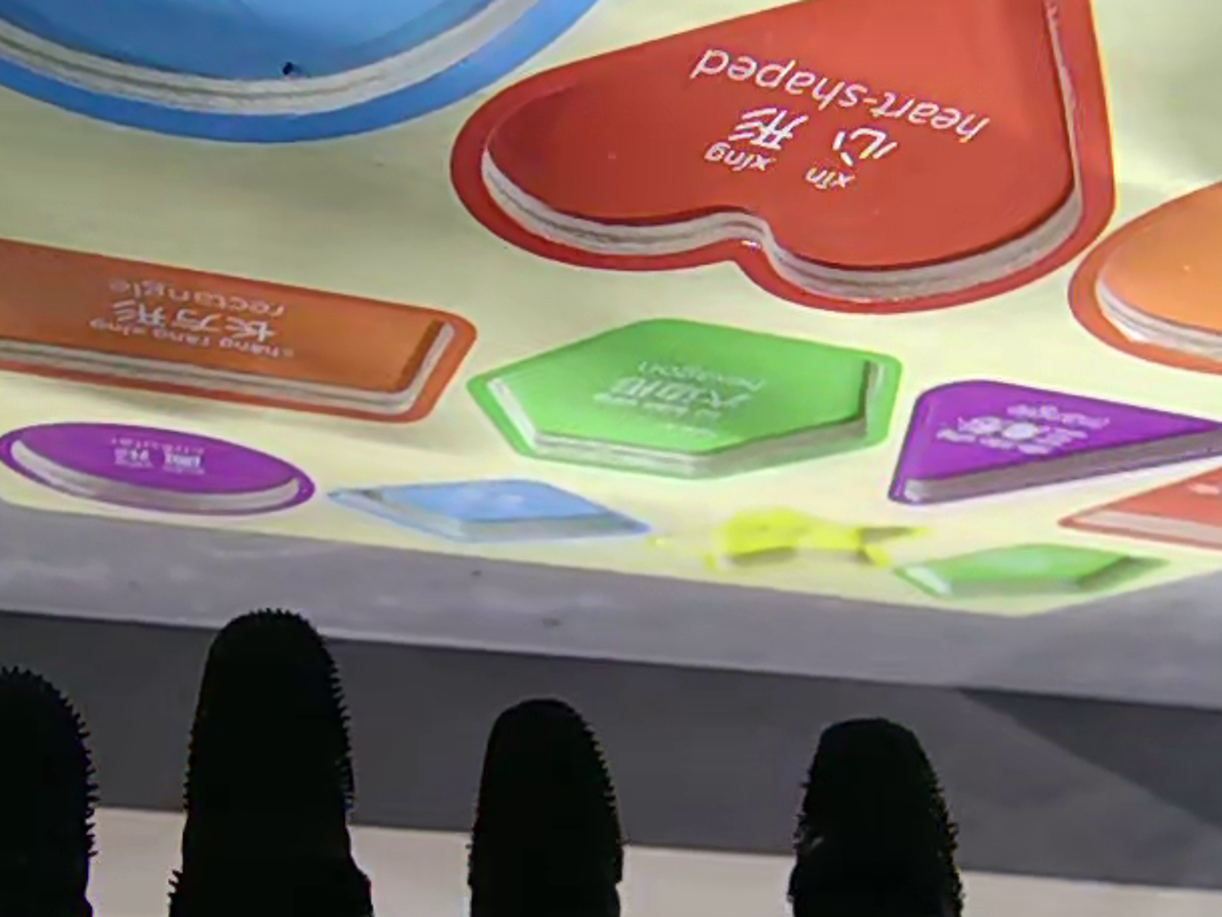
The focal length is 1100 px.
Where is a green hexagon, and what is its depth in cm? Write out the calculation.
Pixel: (689, 400)
Opposite edges: (488, 373), (887, 426)
Apparent size = √((887 - 488)² + (426 - 373)²) = 403 px
Physical size ≈ 5.9 cm
Depth = focal length × physical size / apparent size = 1100 × 5.9 / 403 = 16.1 cm
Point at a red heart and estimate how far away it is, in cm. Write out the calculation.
Pixel: (849, 139)
Opposite edges: (507, 240), (1103, 98)
Apparent size = √((1103 - 507)² + (240 - 98)²) = 613 px
Physical size ≈ 5.4 cm
Depth = focal length × physical size / apparent size = 1100 × 5.4 / 613 = 9.7 cm
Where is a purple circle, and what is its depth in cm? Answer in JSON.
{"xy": [163, 470], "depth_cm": 19.5}
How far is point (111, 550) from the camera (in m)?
0.26
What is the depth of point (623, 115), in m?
0.09
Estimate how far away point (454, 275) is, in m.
0.12
